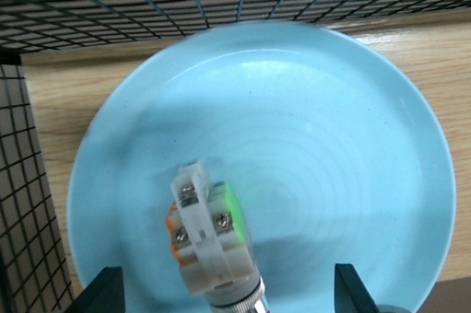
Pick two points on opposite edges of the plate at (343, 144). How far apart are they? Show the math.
Physical span ≈ 18.7 cm
Opposite edges: (69, 188), (455, 188)
Span in the image = 455 − 69 = 386 px
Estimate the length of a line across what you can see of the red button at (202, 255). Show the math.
Physical span ≈ 3.1 cm
Opposite edges: (179, 263), (247, 242)
Span in the image = √((247 − 179)² + (263 − 242)²) = 71 px
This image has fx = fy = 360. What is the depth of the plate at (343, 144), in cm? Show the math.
Depth = focal length × physical span / span in the image = 360 × 18.7 / 386 = 17.4 cm
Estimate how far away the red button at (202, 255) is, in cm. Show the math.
Depth = focal length × physical span / span in the image = 360 × 3.1 / 71 = 15.7 cm
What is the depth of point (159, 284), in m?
0.191
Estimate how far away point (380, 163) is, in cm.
18.8
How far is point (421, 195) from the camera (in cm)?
18.9
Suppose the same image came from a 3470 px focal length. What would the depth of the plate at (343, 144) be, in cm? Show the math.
Depth = focal length × physical span / span in the image = 3470 × 18.7 / 386 = 168.1 cm
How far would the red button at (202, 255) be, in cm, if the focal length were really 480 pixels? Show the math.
Depth = focal length × physical span / span in the image = 480 × 3.1 / 71 = 21.0 cm
